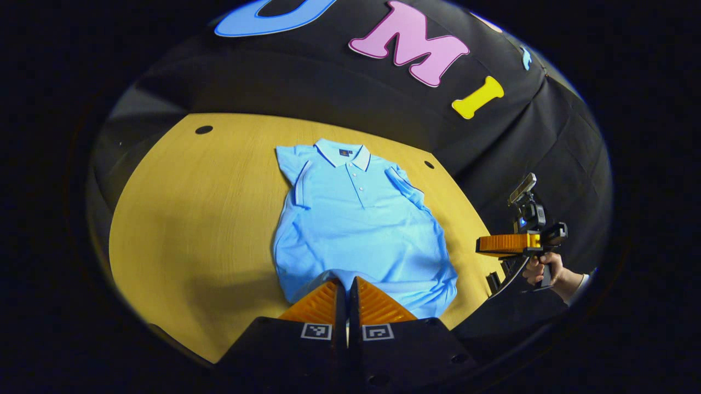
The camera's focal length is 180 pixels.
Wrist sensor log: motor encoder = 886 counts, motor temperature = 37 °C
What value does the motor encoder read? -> 886 counts
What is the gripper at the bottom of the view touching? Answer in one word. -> Shirt
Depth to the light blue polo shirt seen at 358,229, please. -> I'd estimate 0.317 meters.
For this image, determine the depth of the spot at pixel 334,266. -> It's 0.249 meters away.
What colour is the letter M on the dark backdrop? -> The letter M is pink.
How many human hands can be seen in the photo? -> There is one human hand in view.
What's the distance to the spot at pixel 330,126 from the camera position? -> The camera is 0.565 meters from the spot at pixel 330,126.
